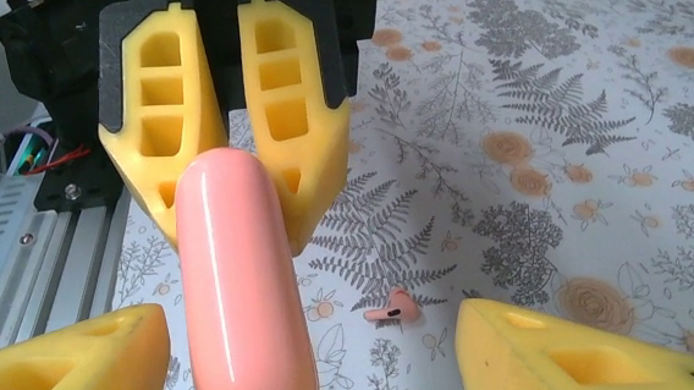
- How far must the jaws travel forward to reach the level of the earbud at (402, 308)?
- approx. 150 mm
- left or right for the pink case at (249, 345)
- left
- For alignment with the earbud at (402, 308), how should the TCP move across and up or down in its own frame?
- right by 58 mm, down by 142 mm
